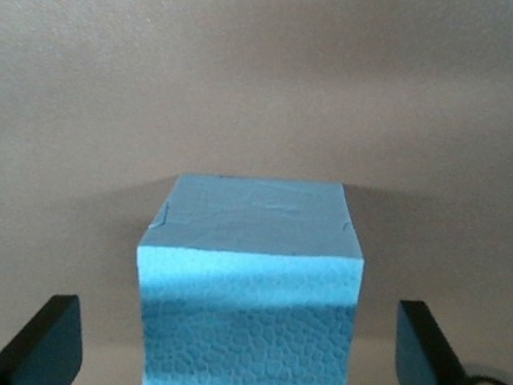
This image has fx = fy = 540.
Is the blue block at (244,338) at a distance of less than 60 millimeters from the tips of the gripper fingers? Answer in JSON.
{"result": true}

